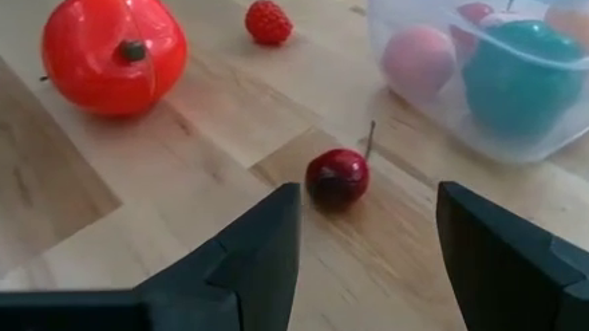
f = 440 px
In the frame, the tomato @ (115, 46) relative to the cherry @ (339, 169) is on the left.
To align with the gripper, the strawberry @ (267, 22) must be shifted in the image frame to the right.
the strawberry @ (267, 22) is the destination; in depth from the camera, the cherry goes farther
